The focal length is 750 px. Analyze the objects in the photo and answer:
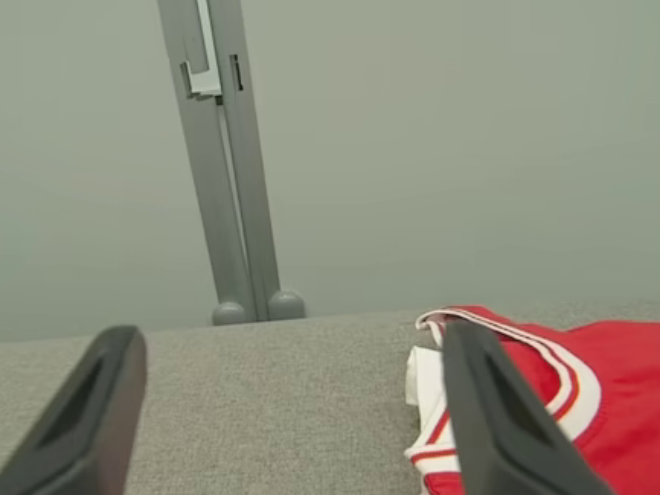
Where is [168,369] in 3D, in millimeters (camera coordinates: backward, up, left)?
(-427, -71, 95)

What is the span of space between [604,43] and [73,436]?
69.0cm

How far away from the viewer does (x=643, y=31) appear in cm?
68.3

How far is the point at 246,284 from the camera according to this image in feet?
2.478

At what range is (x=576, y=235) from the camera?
0.757 metres

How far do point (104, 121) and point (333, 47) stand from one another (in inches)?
8.67

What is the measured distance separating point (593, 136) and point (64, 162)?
1.627 ft

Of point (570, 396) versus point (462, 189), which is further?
point (462, 189)

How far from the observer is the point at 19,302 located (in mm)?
748

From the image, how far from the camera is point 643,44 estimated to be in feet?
2.257

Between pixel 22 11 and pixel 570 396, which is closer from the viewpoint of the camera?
pixel 570 396

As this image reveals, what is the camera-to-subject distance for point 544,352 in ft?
1.189

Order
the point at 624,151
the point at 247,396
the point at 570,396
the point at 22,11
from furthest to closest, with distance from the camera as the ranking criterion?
the point at 624,151 > the point at 22,11 > the point at 247,396 > the point at 570,396

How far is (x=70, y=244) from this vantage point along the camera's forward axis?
2.388 ft

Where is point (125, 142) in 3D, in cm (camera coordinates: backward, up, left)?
(-69.5, 9.9, 19.3)

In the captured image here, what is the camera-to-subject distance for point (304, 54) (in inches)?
26.55

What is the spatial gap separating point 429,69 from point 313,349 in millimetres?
343

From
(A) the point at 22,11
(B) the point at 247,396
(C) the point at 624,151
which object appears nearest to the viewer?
(B) the point at 247,396

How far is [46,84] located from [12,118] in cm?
4.7

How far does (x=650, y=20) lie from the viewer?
0.680 metres

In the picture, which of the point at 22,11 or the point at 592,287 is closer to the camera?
the point at 22,11

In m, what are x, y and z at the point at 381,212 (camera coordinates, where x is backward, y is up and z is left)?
(-0.735, 0.033, -0.049)

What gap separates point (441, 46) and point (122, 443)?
2.079ft
